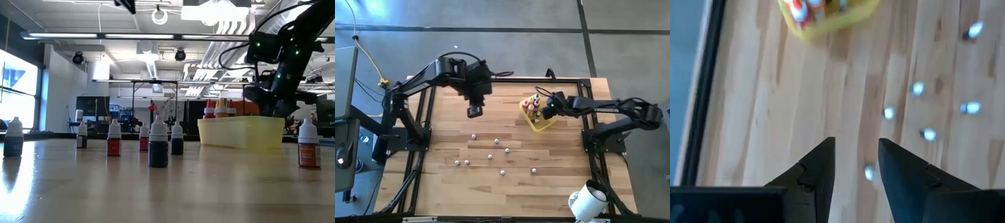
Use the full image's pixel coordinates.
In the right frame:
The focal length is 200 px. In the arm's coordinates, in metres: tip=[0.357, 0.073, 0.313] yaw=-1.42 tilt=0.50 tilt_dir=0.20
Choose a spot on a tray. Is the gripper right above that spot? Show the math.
Tray: pixel (827, 22)
Spot straight below the gripper: (852, 145)
Gap right in the image ~ -0.045 m
Gap up in the image ~ 0.241 m
Image right, in the arm's axes = (cos(yaw), sin(yaw)) = (cos(-1.42), sin(-1.42)) = (0.150, -0.989)
Image up, in the arm's axes = (-sin(yaw), cos(yaw)) = (0.989, 0.150)
Move = gap right * image right + gap up * image up = -0.045 * (0.150, -0.989) + 0.241 * (0.989, 0.150) = (0.232, 0.081) m
Goal = tip + move = (0.357, 0.073) + (0.232, 0.081) = (0.589, 0.154) m
Distance to move = sqrt(0.232**2 + 0.081**2) = 0.246 m
Lined up (within 0.02 m)? 0.246 >= 0.02, so no
